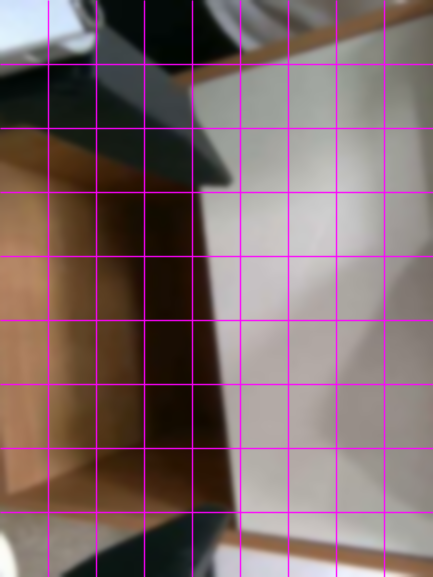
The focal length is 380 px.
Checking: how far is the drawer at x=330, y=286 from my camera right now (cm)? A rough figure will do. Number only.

27

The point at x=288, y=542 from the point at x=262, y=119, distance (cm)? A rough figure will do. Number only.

32

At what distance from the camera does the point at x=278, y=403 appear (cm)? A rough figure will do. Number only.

28

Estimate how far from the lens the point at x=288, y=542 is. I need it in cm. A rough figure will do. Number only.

28

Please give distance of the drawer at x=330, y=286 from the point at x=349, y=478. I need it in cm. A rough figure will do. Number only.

13

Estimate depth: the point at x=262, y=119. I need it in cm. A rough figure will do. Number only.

29

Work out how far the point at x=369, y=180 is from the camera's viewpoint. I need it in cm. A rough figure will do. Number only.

26

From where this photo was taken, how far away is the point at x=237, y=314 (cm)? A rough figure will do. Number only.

30

